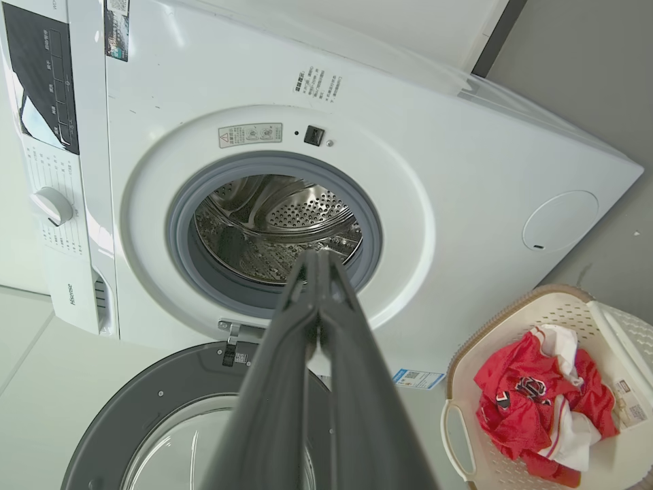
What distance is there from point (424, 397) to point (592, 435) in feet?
1.538

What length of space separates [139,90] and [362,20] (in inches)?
26.87

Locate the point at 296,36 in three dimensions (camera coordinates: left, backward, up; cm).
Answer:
(3.3, -35.8, 22.6)

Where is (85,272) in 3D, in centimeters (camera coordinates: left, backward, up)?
(41.1, -55.0, -4.7)

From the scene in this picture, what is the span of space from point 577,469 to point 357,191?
47.8 cm

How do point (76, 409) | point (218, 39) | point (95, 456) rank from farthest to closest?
point (76, 409)
point (95, 456)
point (218, 39)

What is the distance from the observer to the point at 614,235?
523mm

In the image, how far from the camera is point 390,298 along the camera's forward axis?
62.3 cm

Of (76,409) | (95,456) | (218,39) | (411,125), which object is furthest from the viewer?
(76,409)

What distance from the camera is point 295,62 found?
357 millimetres

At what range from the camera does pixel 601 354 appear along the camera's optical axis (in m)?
0.494

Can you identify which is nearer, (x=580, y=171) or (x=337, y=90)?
(x=337, y=90)

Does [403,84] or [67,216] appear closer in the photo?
[403,84]

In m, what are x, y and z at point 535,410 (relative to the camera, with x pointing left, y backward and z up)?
(-0.294, -0.479, -0.232)

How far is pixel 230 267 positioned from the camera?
667 millimetres

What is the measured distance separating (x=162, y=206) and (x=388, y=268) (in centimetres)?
37.2

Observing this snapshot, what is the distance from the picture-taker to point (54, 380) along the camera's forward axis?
1144 millimetres

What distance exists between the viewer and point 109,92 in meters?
0.371

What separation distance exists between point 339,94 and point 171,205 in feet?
0.939

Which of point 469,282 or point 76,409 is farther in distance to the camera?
point 76,409

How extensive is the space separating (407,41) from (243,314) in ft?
2.607

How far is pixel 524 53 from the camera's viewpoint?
79.8 centimetres

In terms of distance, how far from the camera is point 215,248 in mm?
627
